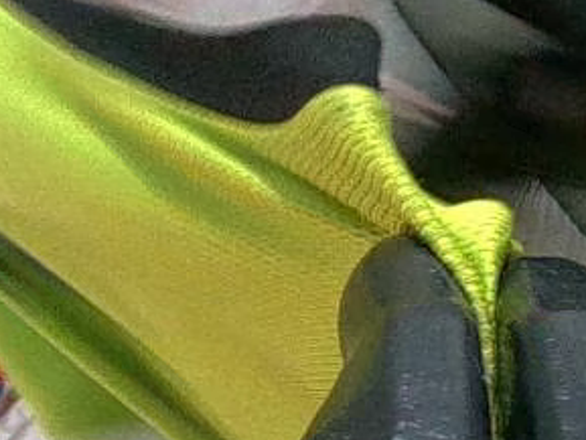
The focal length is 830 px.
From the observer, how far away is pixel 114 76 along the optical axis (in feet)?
0.46

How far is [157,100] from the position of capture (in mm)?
132

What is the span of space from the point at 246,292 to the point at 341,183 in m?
0.03

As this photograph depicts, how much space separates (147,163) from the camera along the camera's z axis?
135mm

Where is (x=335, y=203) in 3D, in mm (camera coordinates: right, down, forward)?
(5, -2, 105)

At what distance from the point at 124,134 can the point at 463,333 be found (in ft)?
0.27

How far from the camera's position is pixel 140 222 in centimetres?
14.2

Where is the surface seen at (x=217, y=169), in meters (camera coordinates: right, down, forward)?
(-0.010, -0.007, 0.121)

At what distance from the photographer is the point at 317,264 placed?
0.370 ft

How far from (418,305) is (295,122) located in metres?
0.04

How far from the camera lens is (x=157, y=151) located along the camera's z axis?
0.13 meters

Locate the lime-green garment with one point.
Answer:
[151,242]

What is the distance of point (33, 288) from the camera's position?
0.21 metres

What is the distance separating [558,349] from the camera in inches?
2.58
